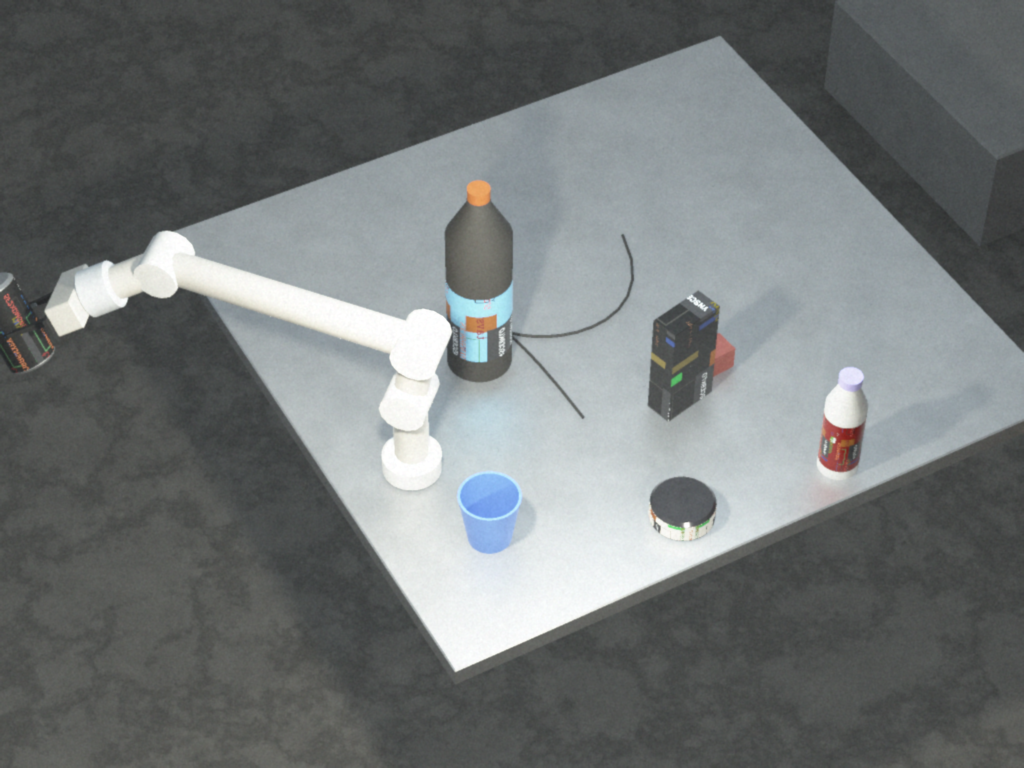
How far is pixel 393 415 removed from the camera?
308.7cm

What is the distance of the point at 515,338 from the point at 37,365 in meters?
0.640

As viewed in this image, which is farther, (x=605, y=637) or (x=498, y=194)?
(x=605, y=637)

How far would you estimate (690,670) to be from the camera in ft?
12.522

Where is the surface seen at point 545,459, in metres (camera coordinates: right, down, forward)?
(0.044, 0.098, 3.217)

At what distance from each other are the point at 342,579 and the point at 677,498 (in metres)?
0.953

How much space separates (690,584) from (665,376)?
79.8 centimetres

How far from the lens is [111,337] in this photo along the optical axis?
4297 millimetres

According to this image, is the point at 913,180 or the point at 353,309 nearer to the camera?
the point at 353,309

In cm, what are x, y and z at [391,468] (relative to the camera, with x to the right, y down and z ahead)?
(-15.4, 10.8, 316.2)

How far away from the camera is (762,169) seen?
3604 mm

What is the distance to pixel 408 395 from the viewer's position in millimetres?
3063

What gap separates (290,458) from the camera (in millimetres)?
4108

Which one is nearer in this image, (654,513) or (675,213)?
(654,513)

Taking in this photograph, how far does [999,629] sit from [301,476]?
1.155 m

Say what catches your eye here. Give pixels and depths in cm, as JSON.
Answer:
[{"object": "can", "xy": [682, 508], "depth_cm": 311.6}, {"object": "bottle", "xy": [479, 288], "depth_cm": 318.1}]

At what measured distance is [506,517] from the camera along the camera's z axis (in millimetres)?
3048

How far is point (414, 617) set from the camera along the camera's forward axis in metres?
3.060
